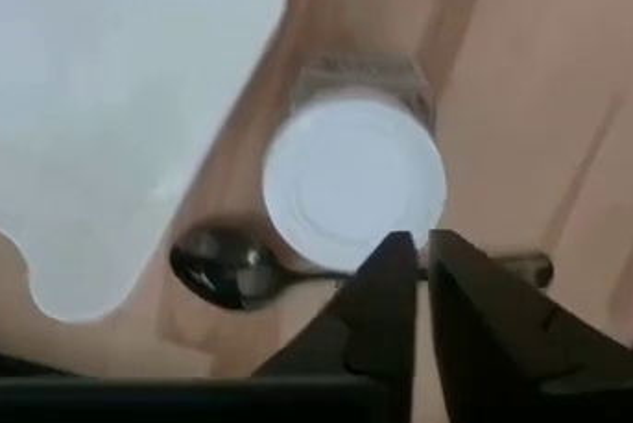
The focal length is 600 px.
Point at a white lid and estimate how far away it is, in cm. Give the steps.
Location: (353, 178)
Opposite edges: (269, 208), (436, 150)
Size in pixels = sqrt((436 - 269)^2 + (208 - 150)^2) = 177 px
Real size: about 4.3 cm
Distance = focal length * real size / size in pixels = 600 * 4.3 / 177 = 14.6 cm
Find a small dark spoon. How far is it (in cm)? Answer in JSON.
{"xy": [231, 268], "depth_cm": 26.4}
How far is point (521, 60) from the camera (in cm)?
24.3
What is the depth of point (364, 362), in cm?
6.1
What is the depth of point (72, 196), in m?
0.233
